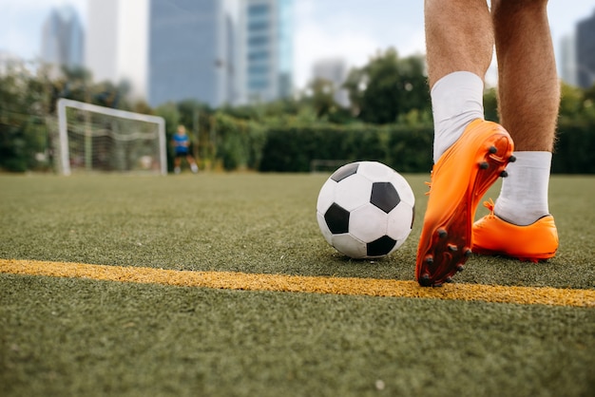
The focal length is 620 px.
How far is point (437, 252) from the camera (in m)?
1.152
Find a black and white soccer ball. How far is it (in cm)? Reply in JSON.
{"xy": [366, 210], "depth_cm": 128.2}
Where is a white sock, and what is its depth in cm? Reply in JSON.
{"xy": [454, 107], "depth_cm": 119.8}
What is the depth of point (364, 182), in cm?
129.8
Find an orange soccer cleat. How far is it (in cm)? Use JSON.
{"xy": [459, 198], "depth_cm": 115.6}
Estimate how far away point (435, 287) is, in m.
1.173
